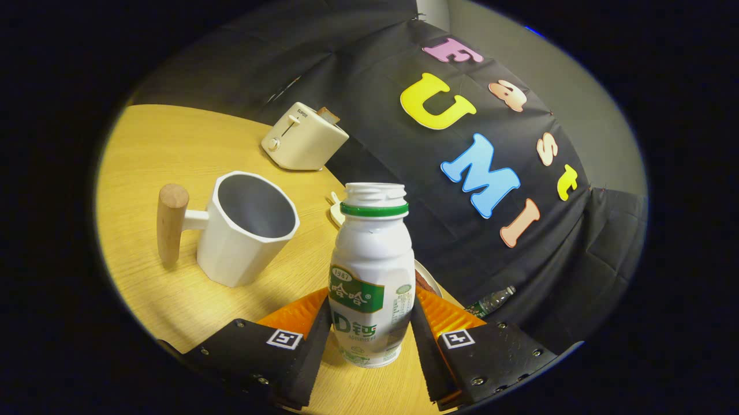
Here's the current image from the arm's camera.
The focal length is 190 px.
less depth (the bottle at (372, 276) vs the cream toaster at (305, 138))	The bottle
far object the point at (426, 191) vs the point at (306, 236)	The point at (426, 191)
additional distance the point at (400, 166) beyond the point at (428, 342)	72.5 cm
the point at (314, 98) compared to the point at (318, 181), nearer	The point at (318, 181)
estimated 3D distance, the bottle at (372, 276) to the cream toaster at (305, 138)	46.1 cm
the point at (463, 304) camera distance	86.6 cm
est. distance the point at (428, 342) to the point at (400, 166)	79.6 cm
